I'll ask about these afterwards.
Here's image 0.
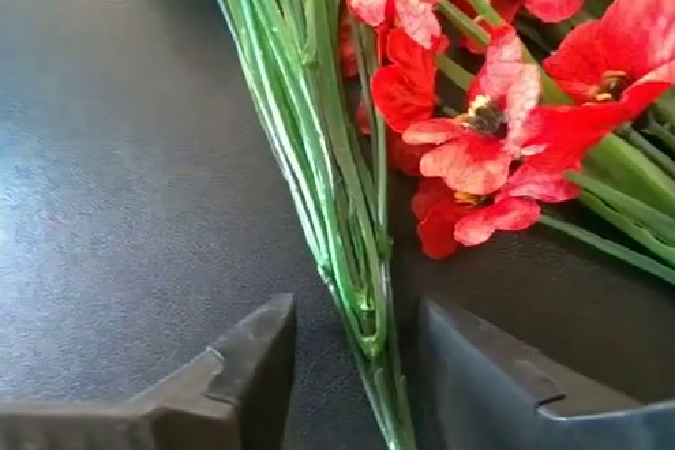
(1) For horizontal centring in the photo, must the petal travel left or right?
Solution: left
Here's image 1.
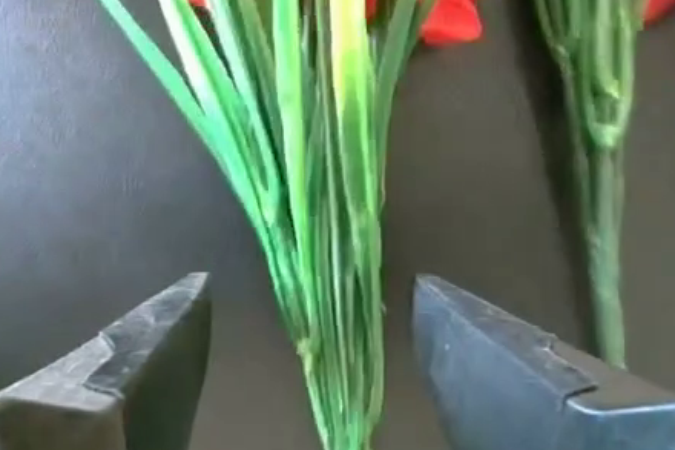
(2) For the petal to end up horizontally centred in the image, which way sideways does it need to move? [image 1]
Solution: left
